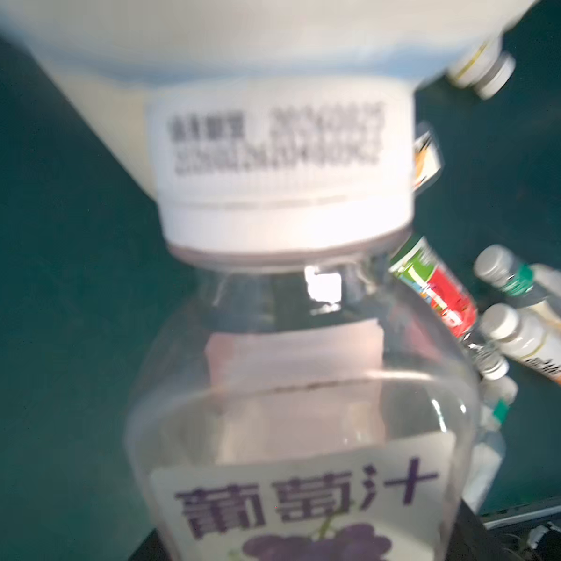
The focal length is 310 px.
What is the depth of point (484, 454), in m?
0.36
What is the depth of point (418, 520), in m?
0.06
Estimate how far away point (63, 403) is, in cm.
28.5
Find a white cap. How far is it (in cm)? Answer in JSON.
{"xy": [501, 318], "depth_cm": 38.9}
